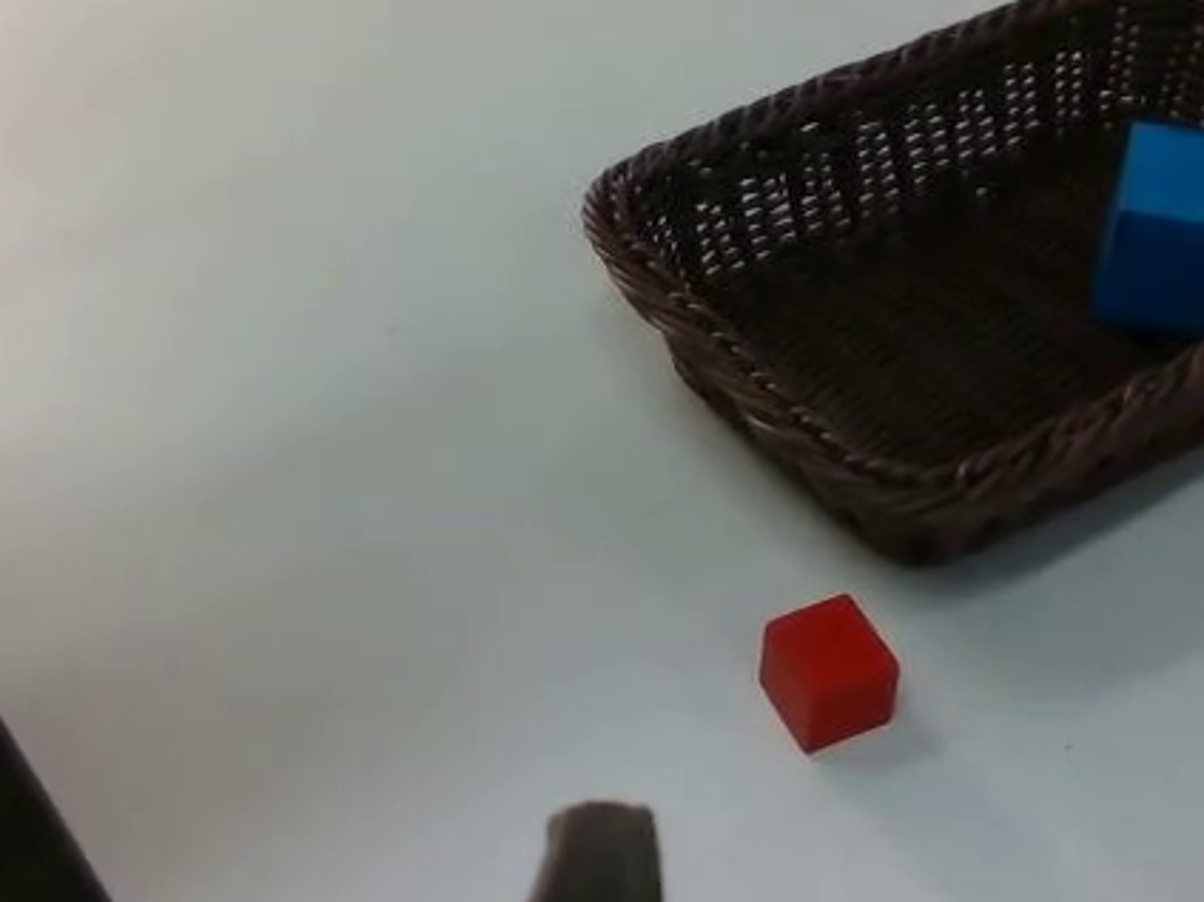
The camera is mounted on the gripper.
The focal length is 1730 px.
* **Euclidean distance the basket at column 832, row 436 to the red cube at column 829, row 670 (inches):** 2.8
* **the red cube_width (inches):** 1.5
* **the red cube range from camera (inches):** 19.3
